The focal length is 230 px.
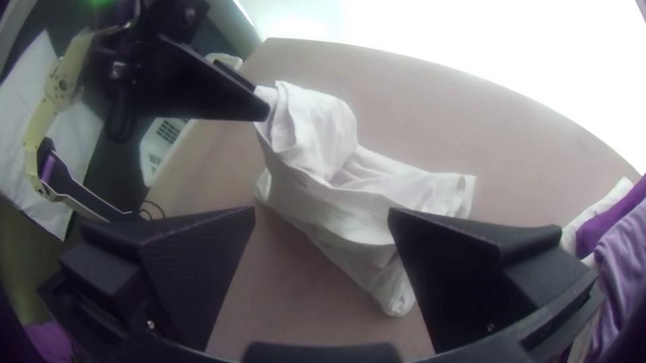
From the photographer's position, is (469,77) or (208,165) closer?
(469,77)

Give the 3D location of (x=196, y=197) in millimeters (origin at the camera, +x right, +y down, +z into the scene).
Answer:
(-299, 104, 481)

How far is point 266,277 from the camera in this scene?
0.324 meters

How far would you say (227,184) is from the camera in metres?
0.454

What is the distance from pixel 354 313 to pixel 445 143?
0.273m

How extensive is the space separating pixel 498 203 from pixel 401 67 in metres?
0.305

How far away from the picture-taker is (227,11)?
1044 millimetres

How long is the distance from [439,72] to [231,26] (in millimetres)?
1303

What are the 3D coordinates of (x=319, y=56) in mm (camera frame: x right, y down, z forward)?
(-11, -243, 537)

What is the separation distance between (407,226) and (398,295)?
21.3 centimetres

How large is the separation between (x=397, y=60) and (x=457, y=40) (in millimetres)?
174

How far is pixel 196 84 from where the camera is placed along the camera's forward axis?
0.360 ft

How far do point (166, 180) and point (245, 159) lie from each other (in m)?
0.345

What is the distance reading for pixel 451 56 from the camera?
0.461m

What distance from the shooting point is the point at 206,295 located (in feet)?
0.201

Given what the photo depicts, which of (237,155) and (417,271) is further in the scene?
(237,155)

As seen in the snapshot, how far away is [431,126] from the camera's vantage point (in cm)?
33.3

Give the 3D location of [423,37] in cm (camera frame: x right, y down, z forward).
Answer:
(24.8, -29.0, 48.3)

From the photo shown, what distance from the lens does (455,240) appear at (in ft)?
0.182

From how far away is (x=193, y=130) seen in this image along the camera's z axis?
0.636m

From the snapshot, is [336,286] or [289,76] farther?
[289,76]

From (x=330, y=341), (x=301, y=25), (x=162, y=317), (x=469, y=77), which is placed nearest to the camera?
(x=162, y=317)

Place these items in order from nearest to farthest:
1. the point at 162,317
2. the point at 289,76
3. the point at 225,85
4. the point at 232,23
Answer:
the point at 162,317, the point at 225,85, the point at 289,76, the point at 232,23
